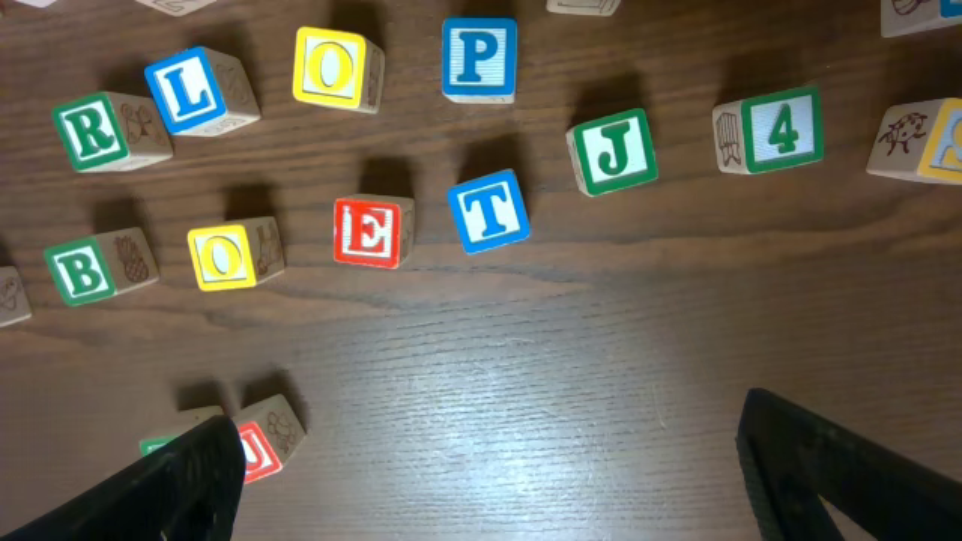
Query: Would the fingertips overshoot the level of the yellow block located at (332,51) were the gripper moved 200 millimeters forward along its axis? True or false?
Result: True
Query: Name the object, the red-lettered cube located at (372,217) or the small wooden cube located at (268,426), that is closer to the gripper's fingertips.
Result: The red-lettered cube
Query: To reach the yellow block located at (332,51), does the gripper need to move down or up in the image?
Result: Up
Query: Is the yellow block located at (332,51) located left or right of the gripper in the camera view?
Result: Left
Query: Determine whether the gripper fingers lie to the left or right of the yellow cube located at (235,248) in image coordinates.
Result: Right
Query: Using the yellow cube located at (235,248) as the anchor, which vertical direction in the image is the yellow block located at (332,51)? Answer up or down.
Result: Up
